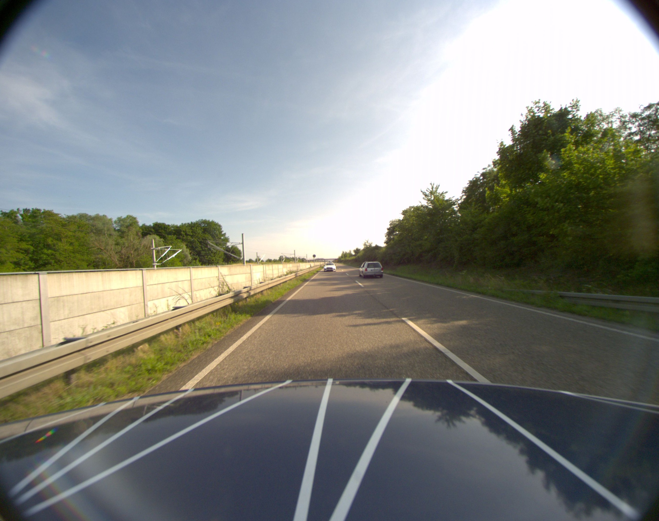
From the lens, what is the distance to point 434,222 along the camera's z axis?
22.4 meters

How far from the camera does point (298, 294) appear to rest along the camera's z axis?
12.1 metres

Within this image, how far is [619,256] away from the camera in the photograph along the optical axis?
8074mm

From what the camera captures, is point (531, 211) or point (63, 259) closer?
point (531, 211)

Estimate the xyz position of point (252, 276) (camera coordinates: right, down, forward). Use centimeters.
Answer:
(-982, 162, 2896)

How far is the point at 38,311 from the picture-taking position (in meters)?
9.18

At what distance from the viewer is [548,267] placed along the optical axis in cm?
1154

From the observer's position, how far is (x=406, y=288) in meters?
13.1

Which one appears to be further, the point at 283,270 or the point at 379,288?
the point at 283,270

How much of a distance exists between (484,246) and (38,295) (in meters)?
22.9

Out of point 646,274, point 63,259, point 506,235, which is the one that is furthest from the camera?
point 63,259

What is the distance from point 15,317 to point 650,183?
23.2m

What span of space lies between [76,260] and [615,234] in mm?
82079

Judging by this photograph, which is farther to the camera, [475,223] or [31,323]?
[475,223]

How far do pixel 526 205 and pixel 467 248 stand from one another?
17.2 ft

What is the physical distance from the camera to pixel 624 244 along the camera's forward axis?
843cm

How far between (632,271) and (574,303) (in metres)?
3.38

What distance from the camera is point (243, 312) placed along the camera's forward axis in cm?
732

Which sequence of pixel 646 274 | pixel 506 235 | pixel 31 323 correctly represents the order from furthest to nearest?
pixel 506 235 → pixel 31 323 → pixel 646 274

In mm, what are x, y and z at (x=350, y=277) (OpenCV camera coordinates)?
(1976, 1400, 22602)

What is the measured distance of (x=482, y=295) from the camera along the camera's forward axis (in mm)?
9203

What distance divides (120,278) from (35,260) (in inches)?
2644

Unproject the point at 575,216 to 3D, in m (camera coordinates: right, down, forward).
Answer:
(9.72, -1.85, 9.17)
